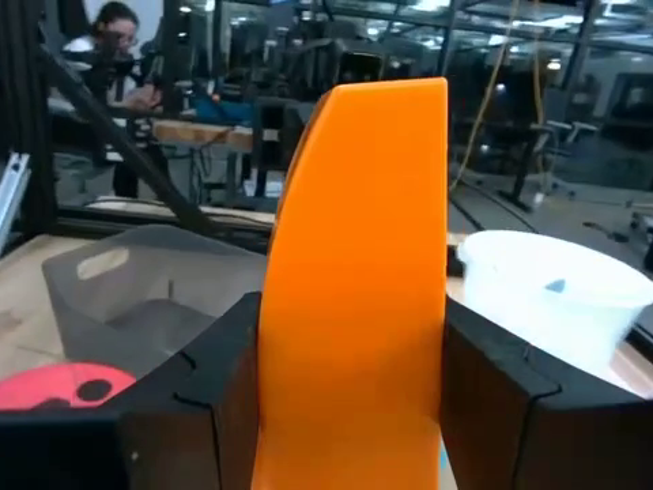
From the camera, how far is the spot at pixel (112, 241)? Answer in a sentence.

From where the picture was taken, the spot at pixel (112, 241) is about 398 mm away.

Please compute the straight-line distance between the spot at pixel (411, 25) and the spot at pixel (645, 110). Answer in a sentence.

In the real scene, the spot at pixel (411, 25) and the spot at pixel (645, 110) are separated by 2472 mm, point to point.

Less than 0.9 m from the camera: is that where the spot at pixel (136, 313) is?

yes

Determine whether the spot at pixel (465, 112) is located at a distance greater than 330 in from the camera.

no

